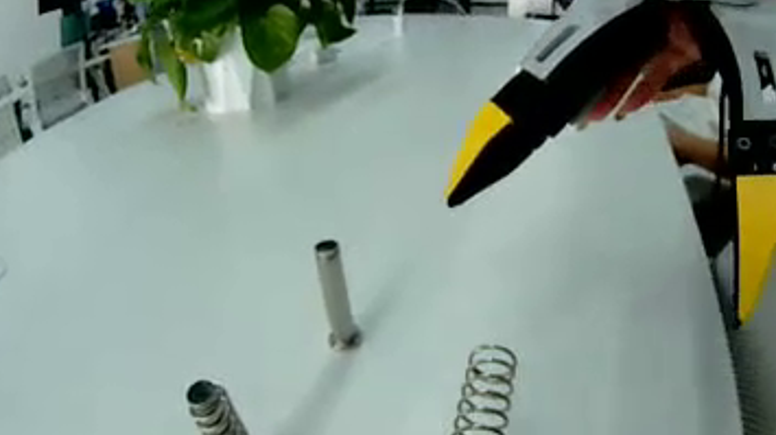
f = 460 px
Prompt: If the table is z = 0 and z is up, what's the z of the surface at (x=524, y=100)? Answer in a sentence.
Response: The surface at (x=524, y=100) is 11.4 cm above the table.

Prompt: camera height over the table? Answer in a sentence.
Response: The camera is 17.1 cm above the table.

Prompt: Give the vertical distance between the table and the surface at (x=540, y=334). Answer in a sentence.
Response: Measured up from the table, the surface at (x=540, y=334) is at 0.0 cm.

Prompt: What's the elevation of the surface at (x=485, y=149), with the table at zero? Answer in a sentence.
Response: Relative to the table, the height of the surface at (x=485, y=149) is 9.2 cm.

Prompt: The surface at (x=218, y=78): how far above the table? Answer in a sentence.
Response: Relative to the table, the height of the surface at (x=218, y=78) is 5.7 cm.

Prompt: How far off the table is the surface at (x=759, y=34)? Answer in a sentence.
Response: Relative to the table, the height of the surface at (x=759, y=34) is 16.3 cm.

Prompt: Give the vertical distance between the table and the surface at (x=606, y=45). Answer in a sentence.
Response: The surface at (x=606, y=45) is 14.2 cm above the table.

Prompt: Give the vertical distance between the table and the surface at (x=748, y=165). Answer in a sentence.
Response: Measured up from the table, the surface at (x=748, y=165) is at 11.2 cm.

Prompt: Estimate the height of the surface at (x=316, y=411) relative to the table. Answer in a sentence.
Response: Relative to the table, the height of the surface at (x=316, y=411) is 0.0 cm.

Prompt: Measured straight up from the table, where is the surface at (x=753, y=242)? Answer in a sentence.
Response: The surface at (x=753, y=242) is 8.6 cm above the table.

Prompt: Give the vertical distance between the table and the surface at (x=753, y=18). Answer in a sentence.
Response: Measured up from the table, the surface at (x=753, y=18) is at 16.9 cm.

